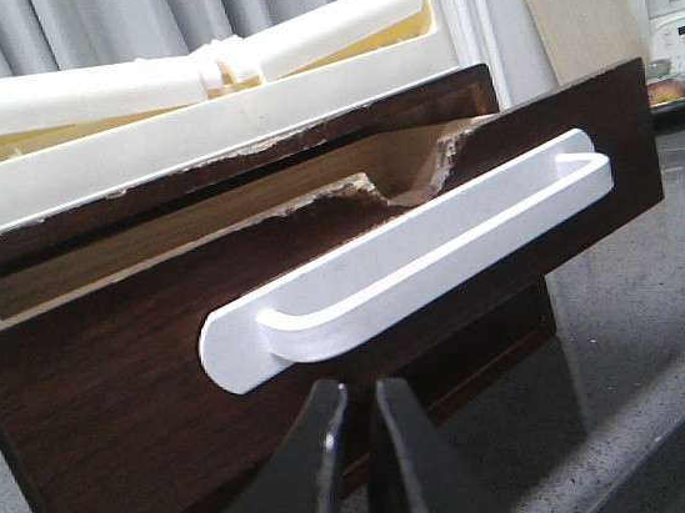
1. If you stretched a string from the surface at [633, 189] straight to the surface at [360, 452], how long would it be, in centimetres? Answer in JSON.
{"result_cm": 20.9}
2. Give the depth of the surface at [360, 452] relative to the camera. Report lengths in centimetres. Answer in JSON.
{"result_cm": 36.3}
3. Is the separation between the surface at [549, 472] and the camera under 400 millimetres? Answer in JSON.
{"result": true}
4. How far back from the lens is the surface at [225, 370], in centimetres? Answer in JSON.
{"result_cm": 19.5}
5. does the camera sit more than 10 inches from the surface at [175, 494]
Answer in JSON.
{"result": false}
